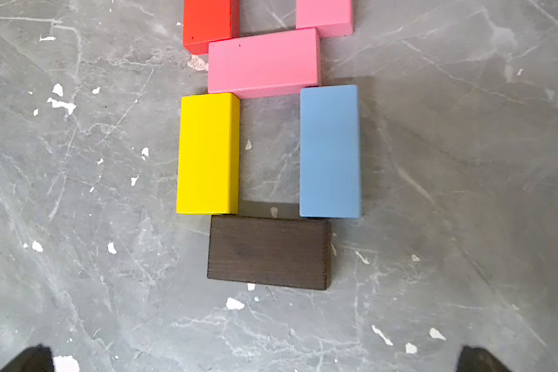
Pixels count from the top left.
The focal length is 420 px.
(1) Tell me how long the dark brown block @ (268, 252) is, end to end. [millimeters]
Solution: Approximately 58 mm.
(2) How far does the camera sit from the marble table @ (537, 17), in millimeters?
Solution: Approximately 198 mm.
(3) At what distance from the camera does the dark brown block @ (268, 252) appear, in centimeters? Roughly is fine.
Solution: Approximately 20 cm.
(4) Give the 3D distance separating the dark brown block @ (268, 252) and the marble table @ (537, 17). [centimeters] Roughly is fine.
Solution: Approximately 16 cm.
